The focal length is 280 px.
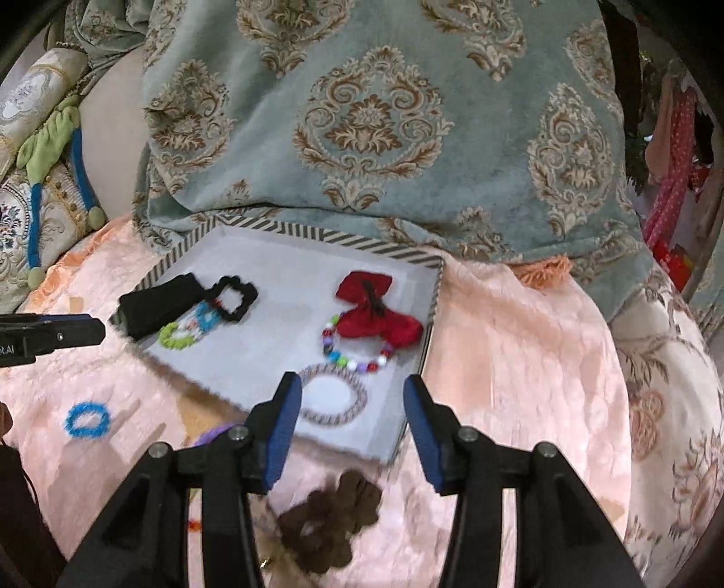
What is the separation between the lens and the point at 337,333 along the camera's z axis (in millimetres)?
254

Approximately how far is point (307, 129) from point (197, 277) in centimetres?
24.7

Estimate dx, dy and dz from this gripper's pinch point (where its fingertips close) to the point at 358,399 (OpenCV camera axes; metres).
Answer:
(0.005, 0.037, 0.090)

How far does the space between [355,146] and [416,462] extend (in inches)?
14.31

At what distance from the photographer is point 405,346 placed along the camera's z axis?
245 millimetres

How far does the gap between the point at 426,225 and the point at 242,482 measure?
0.35 metres

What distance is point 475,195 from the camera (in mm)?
312

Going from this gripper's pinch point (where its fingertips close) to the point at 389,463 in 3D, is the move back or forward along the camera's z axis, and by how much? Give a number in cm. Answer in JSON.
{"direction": "forward", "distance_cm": 2.8}

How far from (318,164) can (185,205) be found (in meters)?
0.25

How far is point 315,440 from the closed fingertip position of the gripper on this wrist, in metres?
0.07

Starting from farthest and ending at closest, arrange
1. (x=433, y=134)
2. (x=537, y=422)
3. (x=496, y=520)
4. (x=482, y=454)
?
1. (x=433, y=134)
2. (x=537, y=422)
3. (x=482, y=454)
4. (x=496, y=520)

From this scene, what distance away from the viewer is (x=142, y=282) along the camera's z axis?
27.4 centimetres

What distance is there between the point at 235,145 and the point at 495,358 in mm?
466

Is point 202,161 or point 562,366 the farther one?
point 202,161

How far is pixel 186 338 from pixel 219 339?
0.04 metres

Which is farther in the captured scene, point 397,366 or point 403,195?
point 403,195

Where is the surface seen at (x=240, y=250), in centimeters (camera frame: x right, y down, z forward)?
(-15.0, -8.0, 35.4)

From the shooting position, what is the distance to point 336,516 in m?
0.14

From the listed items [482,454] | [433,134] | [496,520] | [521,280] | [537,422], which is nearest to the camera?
[496,520]

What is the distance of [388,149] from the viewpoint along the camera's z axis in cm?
31.4

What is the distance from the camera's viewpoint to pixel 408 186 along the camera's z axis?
0.33 meters

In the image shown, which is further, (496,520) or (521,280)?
(521,280)

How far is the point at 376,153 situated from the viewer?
32.2cm

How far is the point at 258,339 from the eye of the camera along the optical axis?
0.26 metres

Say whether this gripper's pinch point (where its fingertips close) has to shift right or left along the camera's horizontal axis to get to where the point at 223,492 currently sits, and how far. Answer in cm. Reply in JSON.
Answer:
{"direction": "left", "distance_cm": 3.2}

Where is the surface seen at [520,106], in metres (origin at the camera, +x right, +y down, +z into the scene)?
(0.221, -0.265, 0.236)

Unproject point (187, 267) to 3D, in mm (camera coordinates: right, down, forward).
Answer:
(-226, -58, 334)
